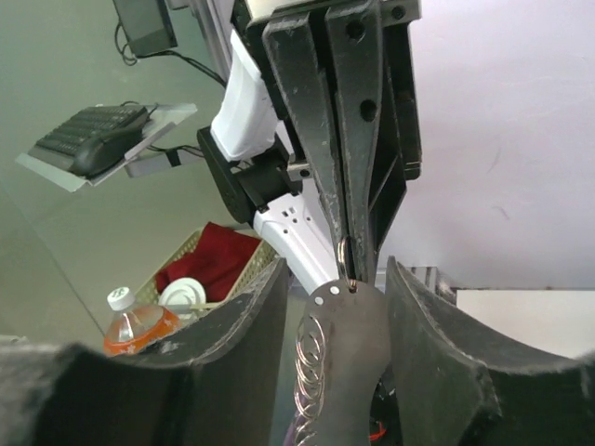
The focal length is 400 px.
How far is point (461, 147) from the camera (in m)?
0.64
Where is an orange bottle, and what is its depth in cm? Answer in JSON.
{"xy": [143, 321], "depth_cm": 54.6}
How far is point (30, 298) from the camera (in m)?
1.49
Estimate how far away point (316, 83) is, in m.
0.17
